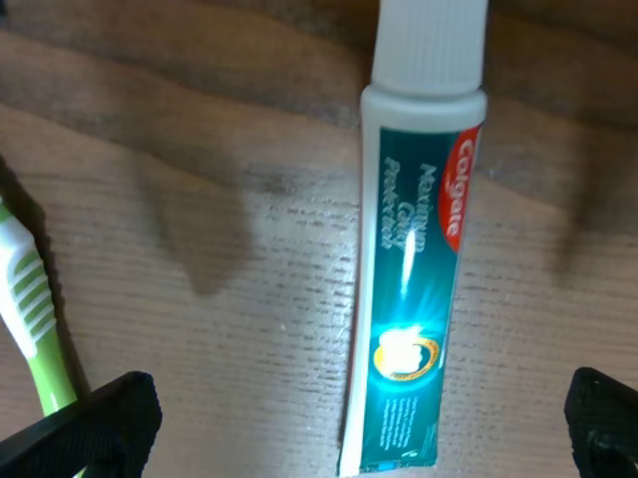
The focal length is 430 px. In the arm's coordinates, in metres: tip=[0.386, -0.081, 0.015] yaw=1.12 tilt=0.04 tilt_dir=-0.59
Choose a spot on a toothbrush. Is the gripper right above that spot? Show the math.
Toothbrush: pixel (24, 276)
Where the gripper would land: (348, 319)
Offset right in the picture ≈ -0.077 m
Offset up in the picture ≈ 0.017 m
Picture right, in the arm's axes = (cos(yaw), sin(yaw)) = (cos(1.12), sin(1.12)) = (0.436, 0.900)
Picture up, in the arm's axes = (-sin(yaw), cos(yaw)) = (-0.900, 0.436)
Move = offset right * picture right + offset up * picture up = -0.077 * (0.436, 0.900) + 0.017 * (-0.900, 0.436) = (-0.049, -0.062) m
Goal = tip + move = (0.386, -0.081) + (-0.049, -0.062) = (0.337, -0.143) m
Length of the move = sqrt((-0.049)^2 + (-0.062)^2) = 0.079 m
Lined up (within 0.02 m)? 0.079 >= 0.02, so no
